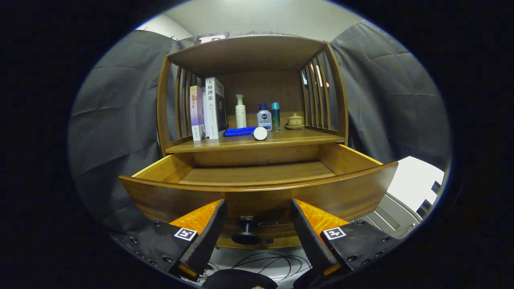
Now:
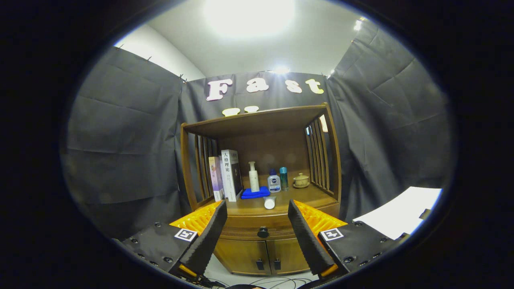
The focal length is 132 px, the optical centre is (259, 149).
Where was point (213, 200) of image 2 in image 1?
[191, 141]
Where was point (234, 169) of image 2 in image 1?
[219, 102]
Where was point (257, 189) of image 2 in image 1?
[244, 126]
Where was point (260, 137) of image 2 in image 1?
[250, 75]
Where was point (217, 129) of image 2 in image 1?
[202, 59]
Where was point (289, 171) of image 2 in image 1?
[281, 110]
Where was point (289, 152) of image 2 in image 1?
[282, 92]
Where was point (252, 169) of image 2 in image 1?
[239, 103]
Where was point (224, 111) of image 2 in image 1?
hidden
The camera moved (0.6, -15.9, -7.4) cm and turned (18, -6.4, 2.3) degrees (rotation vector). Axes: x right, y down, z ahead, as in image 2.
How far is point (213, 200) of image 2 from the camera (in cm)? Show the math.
In image 1: (191, 141)
Lens distortion: too large to triangulate
Estimated depth ≈ 56.0 cm
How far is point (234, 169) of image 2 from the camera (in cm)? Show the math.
In image 1: (219, 102)
Lens distortion: too large to triangulate
Estimated depth ≈ 60.6 cm
